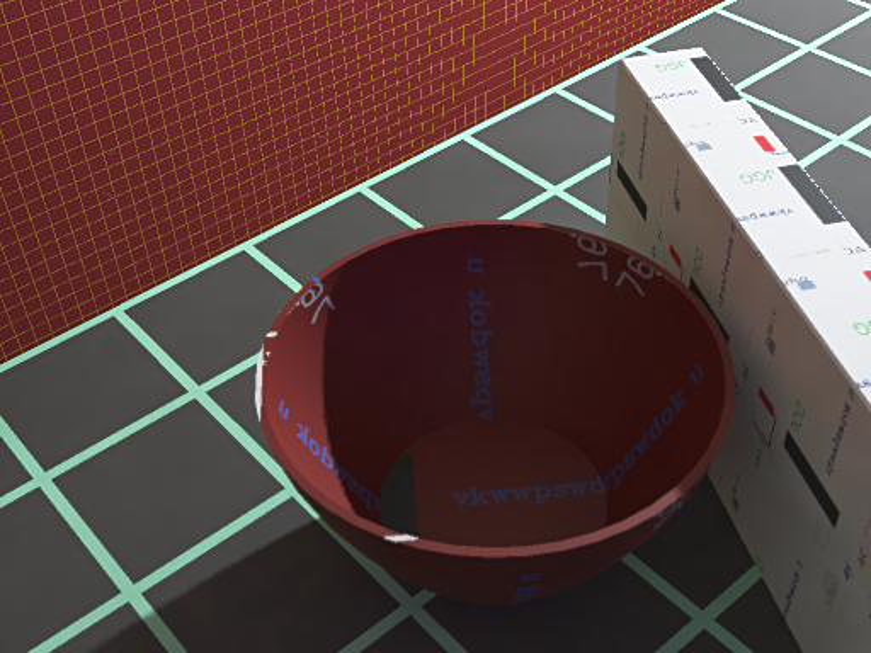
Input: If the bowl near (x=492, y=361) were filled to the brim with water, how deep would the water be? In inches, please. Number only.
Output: 2
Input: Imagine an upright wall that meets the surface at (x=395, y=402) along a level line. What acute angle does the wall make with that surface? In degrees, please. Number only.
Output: 30
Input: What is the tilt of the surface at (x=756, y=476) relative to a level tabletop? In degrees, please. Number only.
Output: 90
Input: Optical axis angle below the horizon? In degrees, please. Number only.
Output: 42
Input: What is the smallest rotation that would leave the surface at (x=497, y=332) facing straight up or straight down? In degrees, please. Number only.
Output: 63
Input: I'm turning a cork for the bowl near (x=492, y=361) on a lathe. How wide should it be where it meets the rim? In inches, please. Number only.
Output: 5
